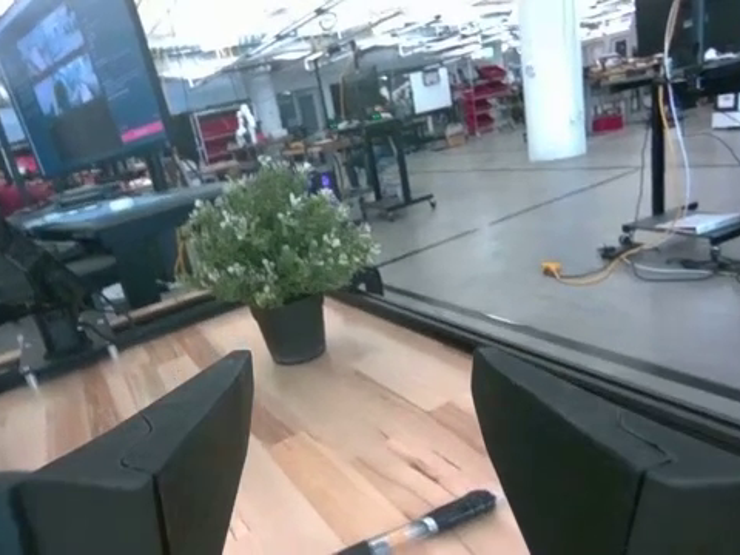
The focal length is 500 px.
In the gripper's forward direction, the gap from the tips to the small potted plant measures 0.384 m.
To center on the small potted plant, the arm must translate left.
